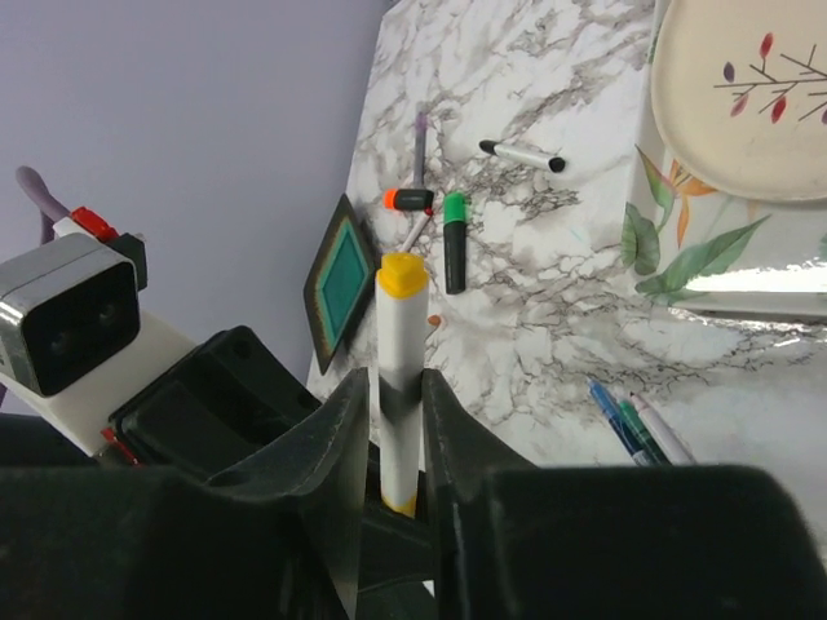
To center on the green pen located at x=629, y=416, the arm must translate right.
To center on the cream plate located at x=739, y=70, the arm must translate right.
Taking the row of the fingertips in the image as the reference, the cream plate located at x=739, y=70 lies above it.
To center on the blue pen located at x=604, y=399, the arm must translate right.
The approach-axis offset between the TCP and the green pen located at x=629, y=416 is 7.2 centimeters.
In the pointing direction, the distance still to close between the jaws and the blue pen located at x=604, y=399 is 9.1 centimeters.
